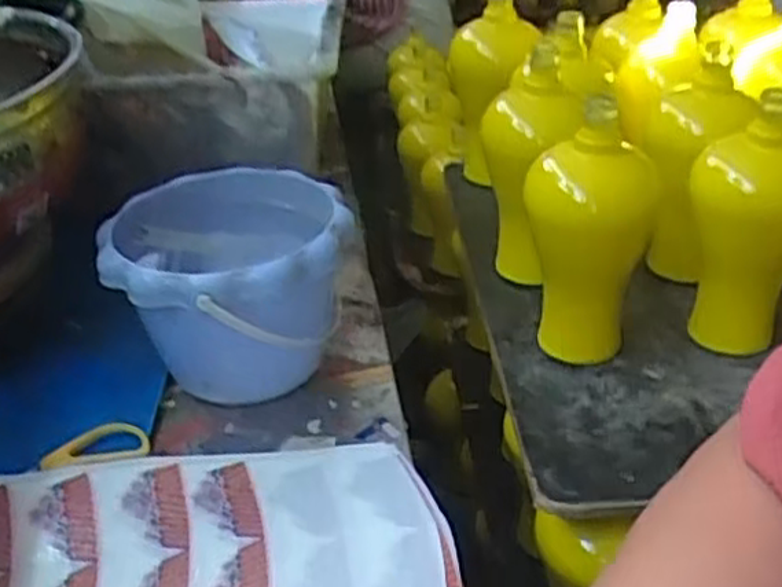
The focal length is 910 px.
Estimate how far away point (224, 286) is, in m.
0.544
